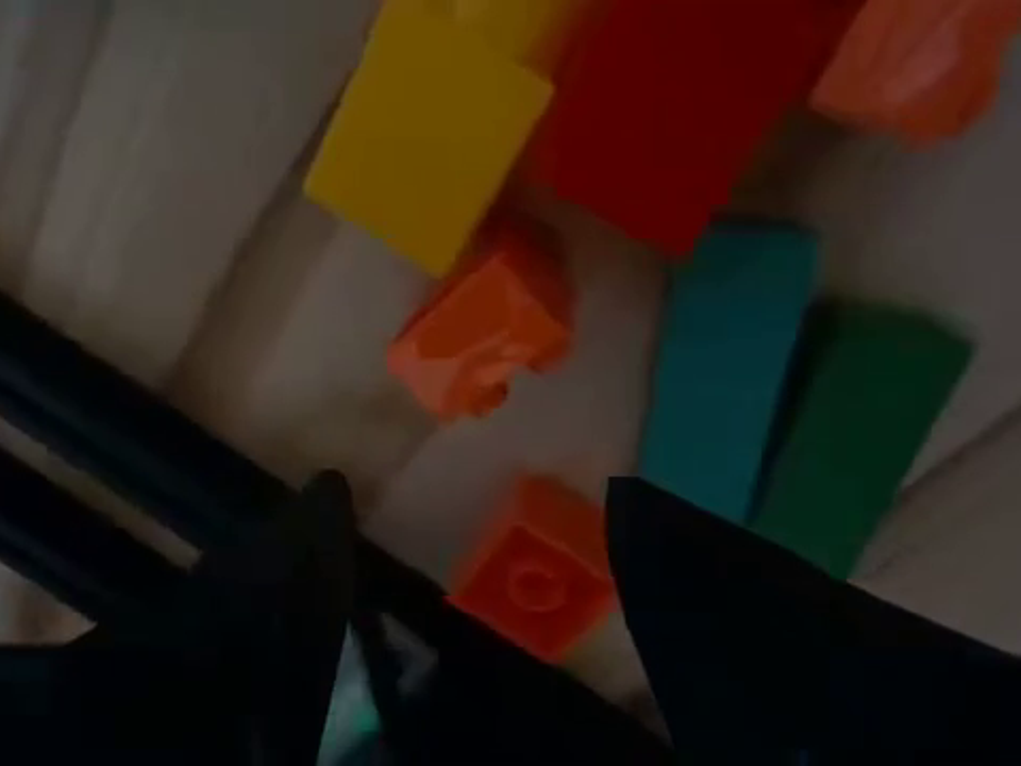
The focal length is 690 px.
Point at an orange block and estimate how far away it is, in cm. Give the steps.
Position in the image: (537, 586)
Endpoints: (508, 636), (590, 502)
Span in the image = √((590 − 508)² + (636 − 502)²) = 157 px
True span ≈ 3.9 cm
Distance = focal length × true span ÷ span in the image = 690 × 3.9 ÷ 157 = 17.1 cm
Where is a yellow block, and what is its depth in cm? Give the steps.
Position in the image: (443, 103)
Endpoints: (347, 88), (504, 182)
Span in the image = √((504 − 347)² + (182 − 88)²) = 183 px
True span ≈ 3.2 cm
Distance = focal length × true span ÷ span in the image = 690 × 3.2 ÷ 183 = 12.1 cm
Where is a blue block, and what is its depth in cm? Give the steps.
Position in the image: (741, 294)
Endpoints: (659, 343), (784, 380)
Span in the image = √((784 − 659)² + (380 − 343)²) = 130 px
True span ≈ 2.5 cm
Distance = focal length × true span ÷ span in the image = 690 × 2.5 ÷ 130 = 13.3 cm
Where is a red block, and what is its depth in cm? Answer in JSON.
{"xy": [683, 77], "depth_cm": 10.5}
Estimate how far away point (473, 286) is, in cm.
12.8
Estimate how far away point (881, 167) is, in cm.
13.0
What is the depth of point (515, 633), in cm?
17.1
